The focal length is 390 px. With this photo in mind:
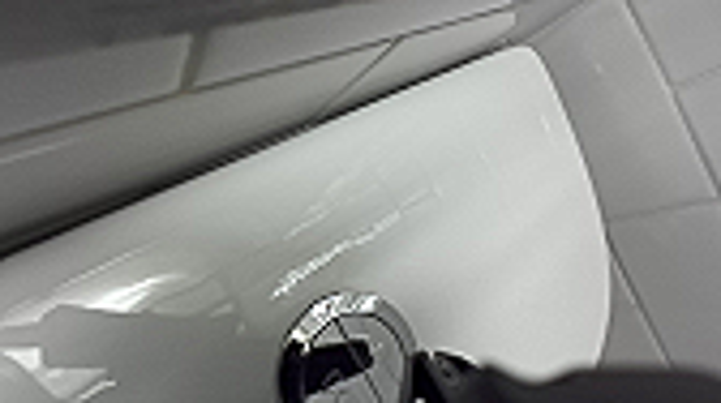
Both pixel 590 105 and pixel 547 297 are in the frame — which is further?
pixel 590 105

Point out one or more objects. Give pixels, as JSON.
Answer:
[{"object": "flush button", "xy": [349, 345]}]

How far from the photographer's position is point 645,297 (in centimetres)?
30.8

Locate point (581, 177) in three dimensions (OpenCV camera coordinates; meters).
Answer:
(0.155, -0.024, 0.261)

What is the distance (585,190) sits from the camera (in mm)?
259

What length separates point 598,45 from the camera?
0.898ft

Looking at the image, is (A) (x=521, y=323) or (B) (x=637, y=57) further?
(B) (x=637, y=57)

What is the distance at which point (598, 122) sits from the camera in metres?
0.289

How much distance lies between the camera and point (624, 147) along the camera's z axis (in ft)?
0.927

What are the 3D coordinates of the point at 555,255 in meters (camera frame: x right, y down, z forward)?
(0.119, 0.025, 0.226)

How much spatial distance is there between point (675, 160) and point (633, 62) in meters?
0.074

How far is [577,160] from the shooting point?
264 mm

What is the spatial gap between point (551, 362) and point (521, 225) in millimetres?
76

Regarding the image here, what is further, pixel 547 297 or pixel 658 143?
pixel 658 143

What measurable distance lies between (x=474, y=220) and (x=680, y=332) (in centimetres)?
22.7

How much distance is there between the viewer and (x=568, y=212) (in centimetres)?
24.2

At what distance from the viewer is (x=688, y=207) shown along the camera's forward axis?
266mm

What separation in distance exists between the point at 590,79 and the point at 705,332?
20.9 centimetres
